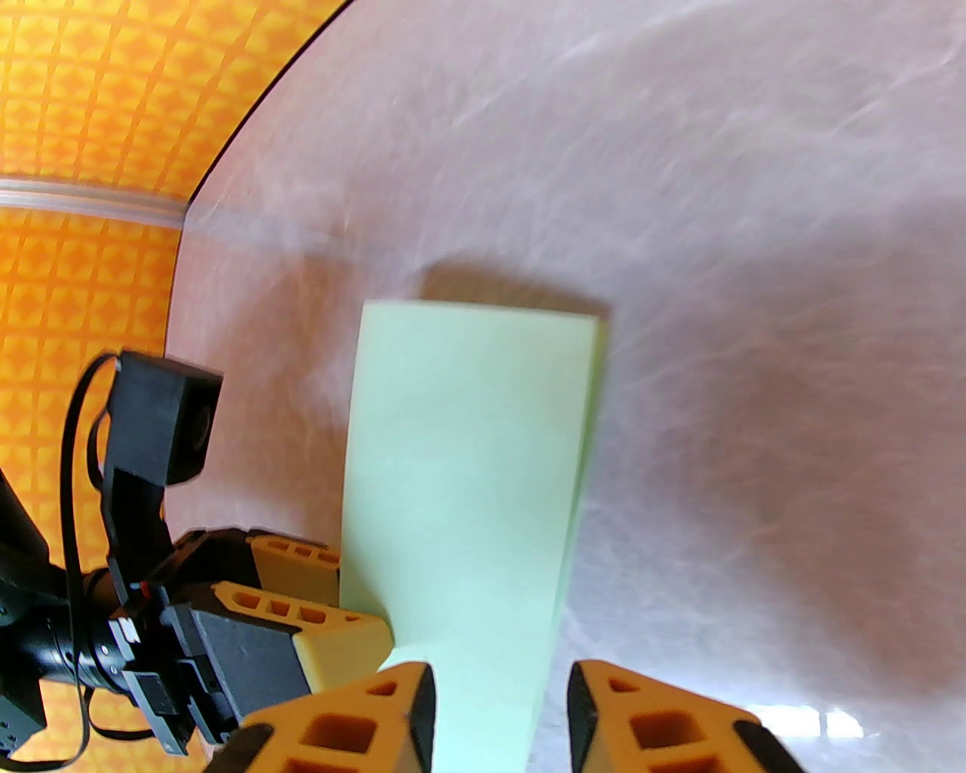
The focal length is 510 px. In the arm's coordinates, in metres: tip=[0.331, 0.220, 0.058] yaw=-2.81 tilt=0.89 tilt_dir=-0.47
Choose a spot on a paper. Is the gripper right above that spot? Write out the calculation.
Paper: at (471, 401)
Where the gripper would land: (626, 605)
Gap right in the picture: about -0.045 m
Gap up in the picture: about 0.060 m
Picture right, in the arm's axes = (cos(yaw), sin(yaw)) = (cos(-2.81), sin(-2.81)) = (-0.946, -0.326)
Picture up, in the arm's axes = (-sin(yaw), cos(yaw)) = (0.326, -0.946)
Move = gap right * picture right + gap up * picture up = -0.045 * (-0.946, -0.326) + 0.060 * (0.326, -0.946) = (0.062, -0.042) m
Goal = tip + move = (0.331, 0.220) + (0.062, -0.042) = (0.393, 0.178) m
Distance to move = sqrt(0.062^2 + (-0.042)^2) = 0.075 m
Lined up (within 0.02 m)? 0.075 >= 0.02, so no
